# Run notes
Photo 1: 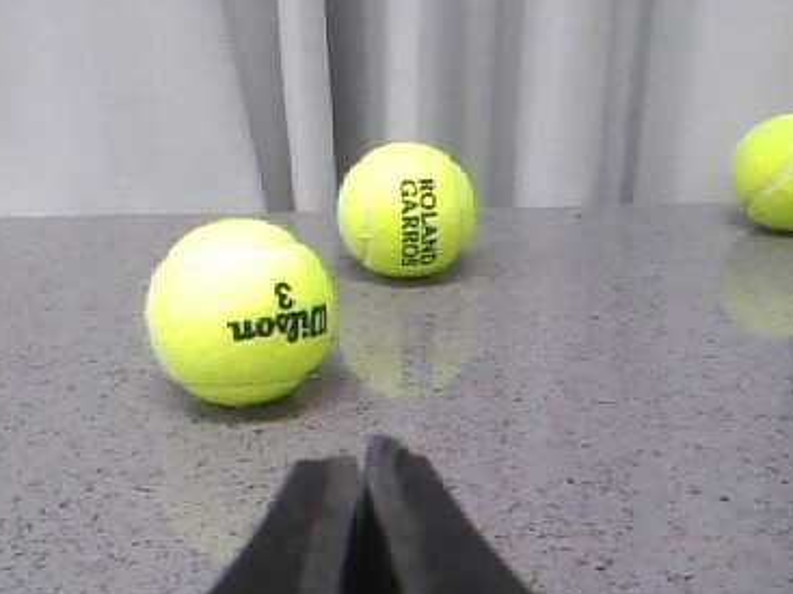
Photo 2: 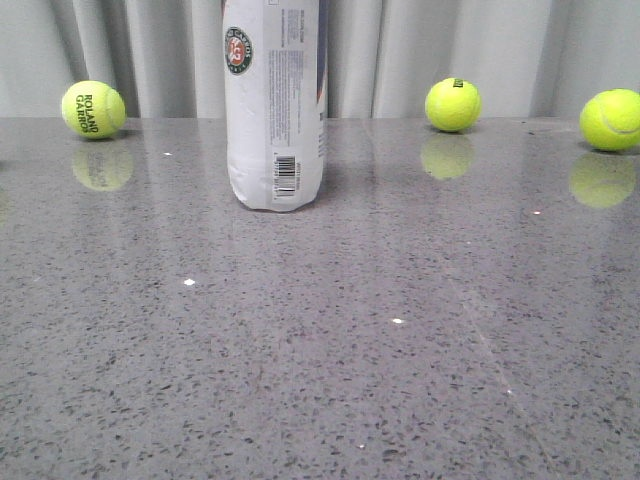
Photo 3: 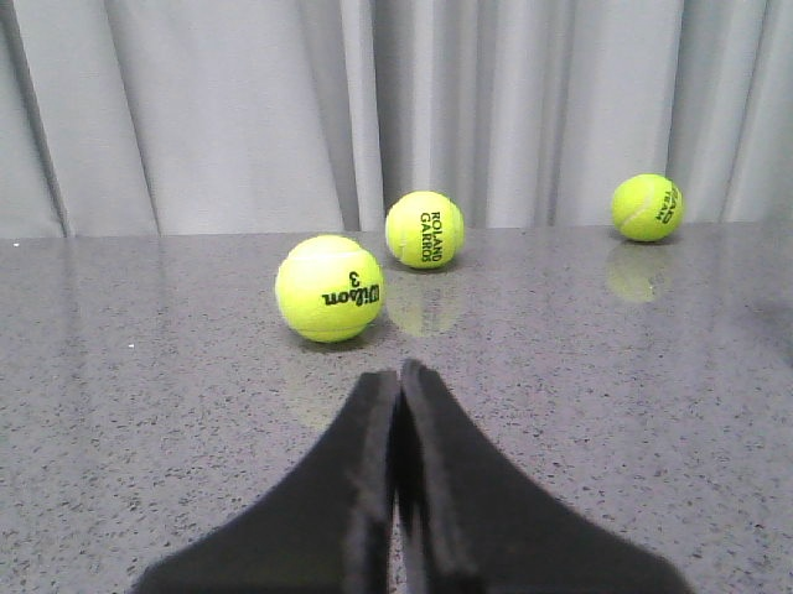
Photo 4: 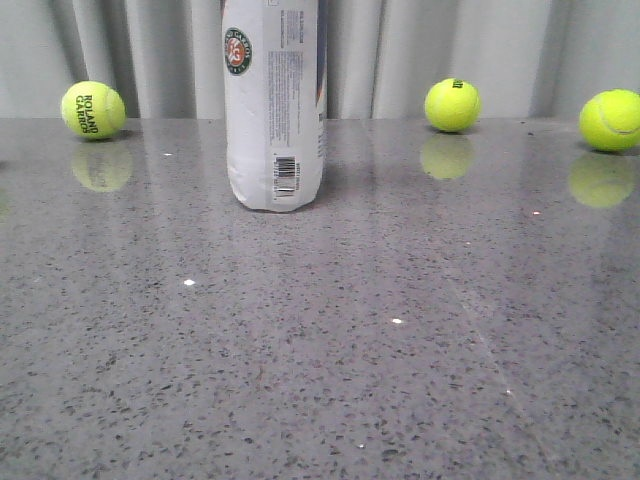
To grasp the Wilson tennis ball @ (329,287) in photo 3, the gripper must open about 7 centimeters.
